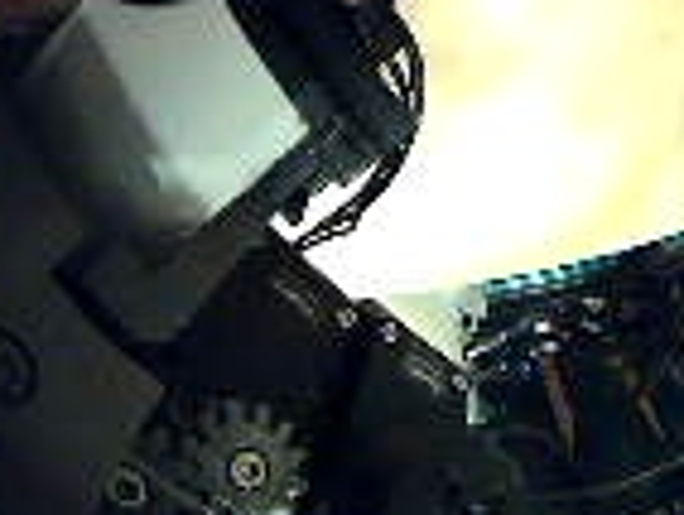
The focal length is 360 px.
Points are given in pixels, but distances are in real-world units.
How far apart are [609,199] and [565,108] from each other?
2.97 inches

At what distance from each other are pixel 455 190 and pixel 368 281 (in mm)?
88

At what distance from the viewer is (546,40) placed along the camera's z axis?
0.105 m

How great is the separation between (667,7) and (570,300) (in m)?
0.311

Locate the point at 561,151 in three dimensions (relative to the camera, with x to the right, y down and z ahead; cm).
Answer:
(10.1, -4.3, 14.6)

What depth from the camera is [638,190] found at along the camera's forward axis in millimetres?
162

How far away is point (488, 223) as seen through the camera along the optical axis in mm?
188

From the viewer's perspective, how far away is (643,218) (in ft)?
0.594

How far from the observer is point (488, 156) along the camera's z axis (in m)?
0.153

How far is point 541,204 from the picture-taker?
174 millimetres

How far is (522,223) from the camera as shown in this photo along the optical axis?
0.187 m

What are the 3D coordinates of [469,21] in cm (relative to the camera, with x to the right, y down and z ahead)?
(4.2, -8.1, 10.5)

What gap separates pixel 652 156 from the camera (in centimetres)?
14.2

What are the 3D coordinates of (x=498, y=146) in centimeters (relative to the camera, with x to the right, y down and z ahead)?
(6.8, -4.6, 14.8)

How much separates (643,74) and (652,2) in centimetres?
3.5

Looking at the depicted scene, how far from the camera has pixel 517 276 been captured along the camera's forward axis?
0.989ft
